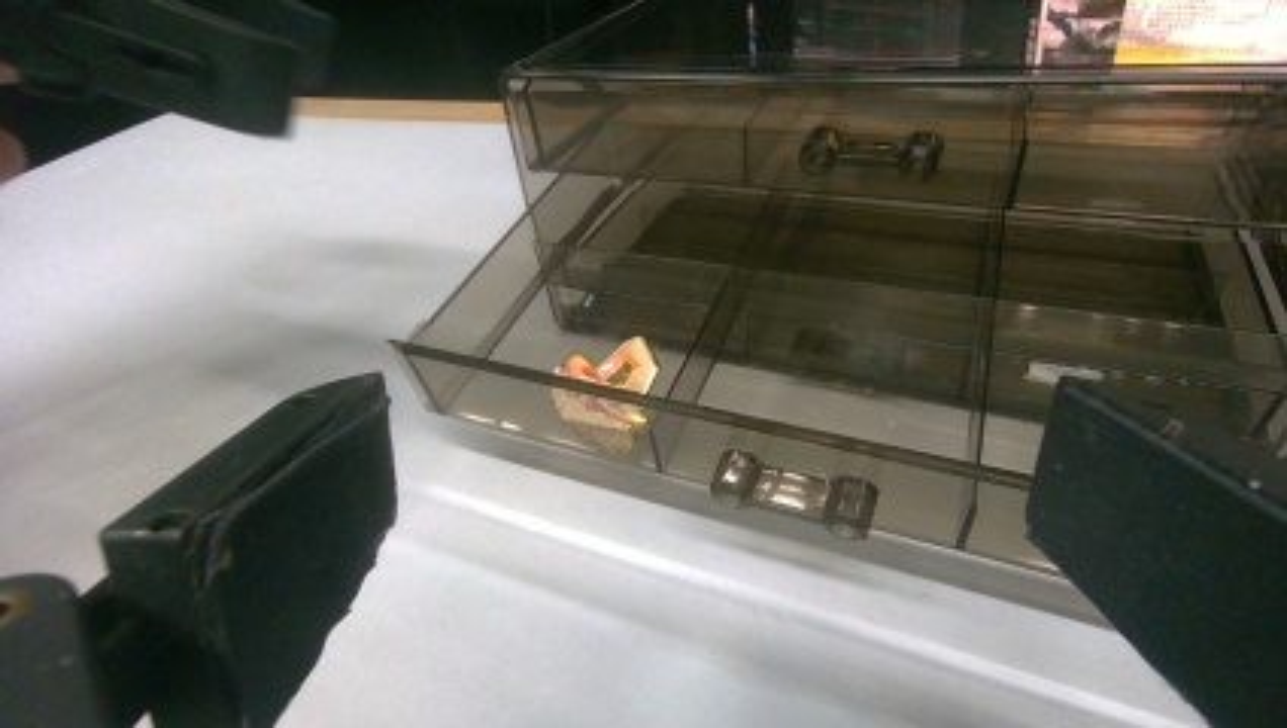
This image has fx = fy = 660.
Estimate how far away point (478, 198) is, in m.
0.385
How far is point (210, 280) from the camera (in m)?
0.346
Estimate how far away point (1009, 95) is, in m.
0.157
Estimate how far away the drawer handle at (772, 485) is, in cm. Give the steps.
Actual span ≈ 3.4 cm
Opposite edges: (717, 470), (872, 513)
Span in the image = sqrt((872 - 717)^2 + (513 - 470)^2) = 161 px
Distance = focal length * actual span / span in the image = 660 * 3.4 / 161 = 13.9 cm
